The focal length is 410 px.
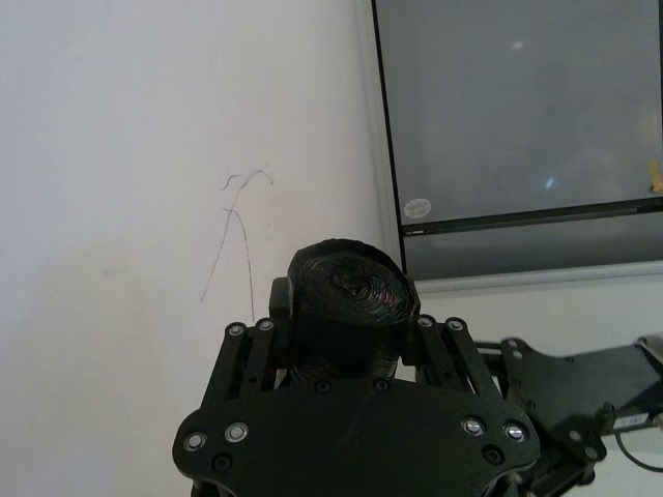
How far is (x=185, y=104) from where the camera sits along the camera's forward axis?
0.31 metres

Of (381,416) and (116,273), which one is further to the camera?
(116,273)

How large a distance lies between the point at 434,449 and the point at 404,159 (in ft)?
3.24

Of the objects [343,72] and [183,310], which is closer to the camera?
[183,310]

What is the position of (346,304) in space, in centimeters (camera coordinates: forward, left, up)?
(14.8, -0.6, -2.0)

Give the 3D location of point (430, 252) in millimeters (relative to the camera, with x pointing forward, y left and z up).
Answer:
(1084, -265, -5)

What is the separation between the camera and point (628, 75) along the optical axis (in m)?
0.87

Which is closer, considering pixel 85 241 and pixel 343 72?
pixel 85 241

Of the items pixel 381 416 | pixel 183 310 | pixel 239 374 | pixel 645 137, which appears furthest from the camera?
pixel 645 137

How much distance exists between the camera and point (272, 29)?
460mm

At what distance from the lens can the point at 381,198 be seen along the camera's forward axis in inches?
40.58

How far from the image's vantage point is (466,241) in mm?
1052

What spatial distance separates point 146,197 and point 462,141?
87.0 cm

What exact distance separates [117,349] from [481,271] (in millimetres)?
971

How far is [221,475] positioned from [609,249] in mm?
1125

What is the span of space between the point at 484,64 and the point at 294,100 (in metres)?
0.61

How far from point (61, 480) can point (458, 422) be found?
0.21 m

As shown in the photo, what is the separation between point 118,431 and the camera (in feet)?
0.79

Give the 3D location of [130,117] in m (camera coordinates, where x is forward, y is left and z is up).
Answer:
(0.256, 0.127, 0.084)

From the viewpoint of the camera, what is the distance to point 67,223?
8.48 inches

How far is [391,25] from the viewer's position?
94.5 cm

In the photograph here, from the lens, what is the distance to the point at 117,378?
244mm

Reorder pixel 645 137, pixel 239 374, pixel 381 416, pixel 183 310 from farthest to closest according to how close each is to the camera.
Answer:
pixel 645 137 → pixel 183 310 → pixel 239 374 → pixel 381 416
